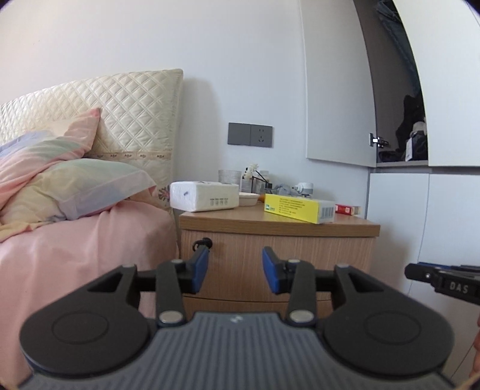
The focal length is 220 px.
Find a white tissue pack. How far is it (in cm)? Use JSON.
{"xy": [205, 196], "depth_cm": 44.6}
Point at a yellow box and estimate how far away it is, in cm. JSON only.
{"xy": [300, 208], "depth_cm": 42.1}
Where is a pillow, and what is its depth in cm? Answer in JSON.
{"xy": [75, 186], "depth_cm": 34.1}
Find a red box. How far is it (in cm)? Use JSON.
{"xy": [347, 209], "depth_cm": 52.9}
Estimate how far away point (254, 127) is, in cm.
84.5
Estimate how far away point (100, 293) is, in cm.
6.4
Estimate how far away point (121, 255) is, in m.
0.310
